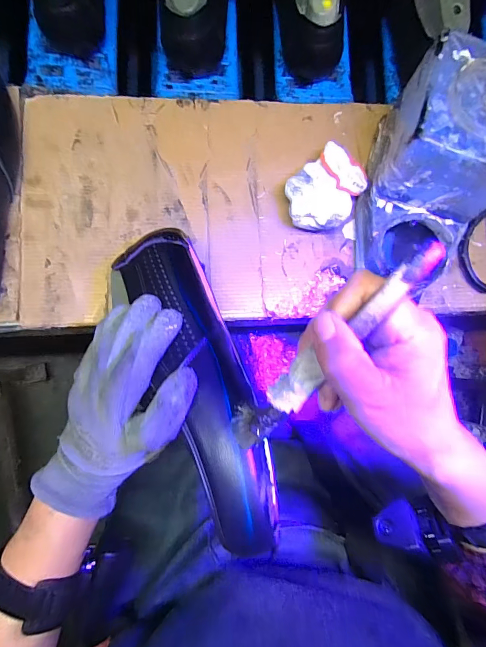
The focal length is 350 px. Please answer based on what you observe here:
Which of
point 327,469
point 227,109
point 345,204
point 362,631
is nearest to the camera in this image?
point 362,631

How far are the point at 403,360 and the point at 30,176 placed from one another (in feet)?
1.27

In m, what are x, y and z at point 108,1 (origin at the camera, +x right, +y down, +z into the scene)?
(-0.153, -0.371, 0.425)

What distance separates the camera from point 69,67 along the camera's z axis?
1.360ft

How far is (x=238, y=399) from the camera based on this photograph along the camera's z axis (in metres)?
0.23

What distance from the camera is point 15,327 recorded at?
349mm

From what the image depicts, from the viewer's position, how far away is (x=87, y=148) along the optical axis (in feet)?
1.23

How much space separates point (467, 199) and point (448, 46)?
11.9 centimetres

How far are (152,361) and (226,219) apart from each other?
0.19 meters

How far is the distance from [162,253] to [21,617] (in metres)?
0.29

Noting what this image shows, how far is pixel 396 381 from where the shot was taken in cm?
16.7

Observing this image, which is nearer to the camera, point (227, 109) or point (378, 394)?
point (378, 394)

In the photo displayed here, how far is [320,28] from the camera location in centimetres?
35.4

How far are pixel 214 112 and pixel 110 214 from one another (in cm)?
15.6

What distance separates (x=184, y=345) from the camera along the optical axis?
25.2 centimetres

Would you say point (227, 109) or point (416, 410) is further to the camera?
point (227, 109)

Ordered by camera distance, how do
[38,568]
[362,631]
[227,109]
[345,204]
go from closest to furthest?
1. [362,631]
2. [38,568]
3. [345,204]
4. [227,109]

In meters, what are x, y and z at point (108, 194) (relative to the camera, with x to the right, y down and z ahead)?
(-0.134, -0.130, 0.369)

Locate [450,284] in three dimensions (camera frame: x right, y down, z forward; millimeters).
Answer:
(225, -41, 365)

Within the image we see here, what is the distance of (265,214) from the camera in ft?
1.21

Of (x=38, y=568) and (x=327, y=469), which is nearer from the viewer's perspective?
(x=38, y=568)

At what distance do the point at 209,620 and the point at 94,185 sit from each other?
0.39m

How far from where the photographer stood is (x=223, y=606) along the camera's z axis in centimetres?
24.6
